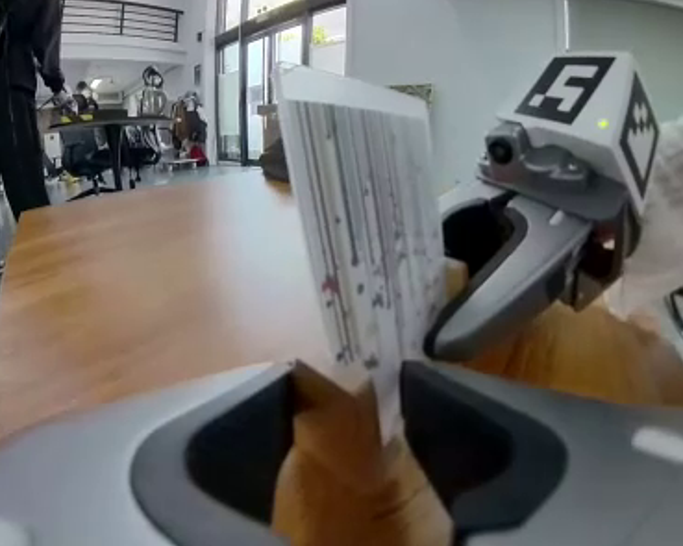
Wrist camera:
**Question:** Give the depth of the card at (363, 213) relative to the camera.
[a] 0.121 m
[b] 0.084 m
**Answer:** [b] 0.084 m

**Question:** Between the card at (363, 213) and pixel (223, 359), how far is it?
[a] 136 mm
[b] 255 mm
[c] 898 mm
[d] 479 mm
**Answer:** [a] 136 mm

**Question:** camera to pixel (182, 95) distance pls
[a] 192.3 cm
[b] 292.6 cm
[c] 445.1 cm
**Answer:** [c] 445.1 cm

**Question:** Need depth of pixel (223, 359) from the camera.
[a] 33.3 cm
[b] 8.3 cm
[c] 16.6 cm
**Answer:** [c] 16.6 cm

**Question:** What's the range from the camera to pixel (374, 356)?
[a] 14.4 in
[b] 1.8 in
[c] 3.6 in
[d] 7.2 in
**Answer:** [c] 3.6 in

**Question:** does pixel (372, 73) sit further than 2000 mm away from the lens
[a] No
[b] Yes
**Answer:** [b] Yes

